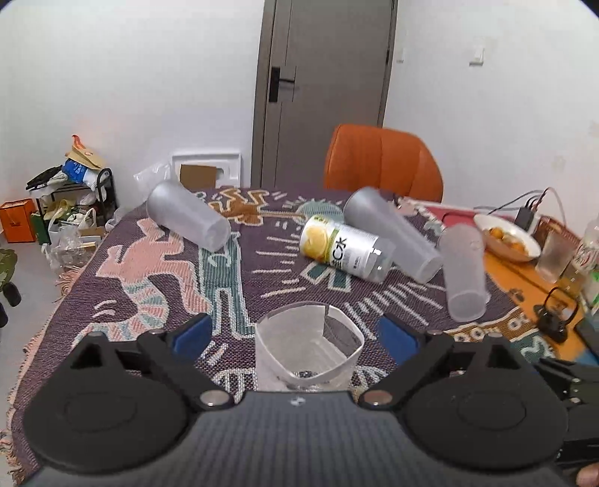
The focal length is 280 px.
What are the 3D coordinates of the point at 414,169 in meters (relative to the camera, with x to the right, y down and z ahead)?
(0.429, -0.293, 0.927)

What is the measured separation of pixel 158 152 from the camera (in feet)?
5.175

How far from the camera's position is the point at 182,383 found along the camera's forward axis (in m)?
0.063

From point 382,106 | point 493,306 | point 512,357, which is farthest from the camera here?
point 382,106

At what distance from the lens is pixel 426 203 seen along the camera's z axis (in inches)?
28.12

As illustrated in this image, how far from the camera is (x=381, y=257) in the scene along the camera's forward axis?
0.353 metres

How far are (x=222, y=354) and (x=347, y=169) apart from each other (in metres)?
0.740

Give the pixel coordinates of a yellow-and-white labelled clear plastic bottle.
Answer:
[346,249]

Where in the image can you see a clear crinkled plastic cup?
(309, 350)

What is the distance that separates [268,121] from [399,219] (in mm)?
1458

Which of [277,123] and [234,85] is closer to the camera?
[234,85]

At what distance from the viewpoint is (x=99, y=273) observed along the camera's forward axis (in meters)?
0.328

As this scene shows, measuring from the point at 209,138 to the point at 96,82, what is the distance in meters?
0.932

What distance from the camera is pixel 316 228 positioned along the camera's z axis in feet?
1.268

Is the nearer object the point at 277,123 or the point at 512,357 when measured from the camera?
the point at 512,357

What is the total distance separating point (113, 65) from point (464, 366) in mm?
2038

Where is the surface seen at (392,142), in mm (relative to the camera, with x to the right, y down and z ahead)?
(348, -390, 921)

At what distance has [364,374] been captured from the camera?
0.255 m

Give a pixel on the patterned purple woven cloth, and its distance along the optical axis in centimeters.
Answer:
[157, 284], 33.0 centimeters

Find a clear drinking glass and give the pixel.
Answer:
(554, 260)

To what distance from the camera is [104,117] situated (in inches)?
53.13
